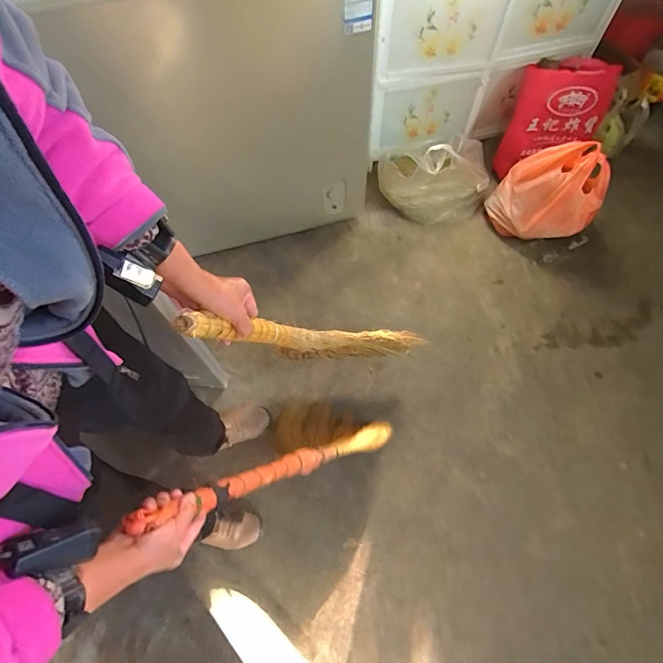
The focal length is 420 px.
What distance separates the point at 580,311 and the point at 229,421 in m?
1.120

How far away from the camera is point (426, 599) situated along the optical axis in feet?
3.366

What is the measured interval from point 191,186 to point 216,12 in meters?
0.451

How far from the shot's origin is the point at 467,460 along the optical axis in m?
1.163

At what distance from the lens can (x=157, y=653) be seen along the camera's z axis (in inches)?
39.50

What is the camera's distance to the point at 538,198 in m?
1.285

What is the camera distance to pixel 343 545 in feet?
3.563

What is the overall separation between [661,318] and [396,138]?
1016mm

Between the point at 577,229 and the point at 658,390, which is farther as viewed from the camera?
the point at 577,229

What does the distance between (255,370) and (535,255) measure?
99.2cm

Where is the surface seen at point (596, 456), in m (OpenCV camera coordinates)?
(0.720, 0.340, 1.129)

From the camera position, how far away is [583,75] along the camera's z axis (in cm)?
124.8

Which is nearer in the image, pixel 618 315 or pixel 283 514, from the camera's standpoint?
pixel 283 514

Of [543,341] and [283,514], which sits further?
[543,341]

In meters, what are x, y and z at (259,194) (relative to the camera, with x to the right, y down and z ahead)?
(-0.220, -0.419, 1.280)

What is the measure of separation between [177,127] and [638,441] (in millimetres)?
1575

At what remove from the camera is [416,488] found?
44.64 inches

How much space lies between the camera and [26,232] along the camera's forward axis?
225 mm

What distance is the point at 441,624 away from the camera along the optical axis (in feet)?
3.276

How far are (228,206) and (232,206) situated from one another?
13 millimetres

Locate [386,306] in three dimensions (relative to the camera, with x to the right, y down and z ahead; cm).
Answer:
(18.2, -8.0, 136.2)

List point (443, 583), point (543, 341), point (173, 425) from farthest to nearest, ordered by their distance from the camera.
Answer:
point (543, 341) → point (443, 583) → point (173, 425)

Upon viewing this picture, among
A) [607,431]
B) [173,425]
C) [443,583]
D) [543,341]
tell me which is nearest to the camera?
[173,425]
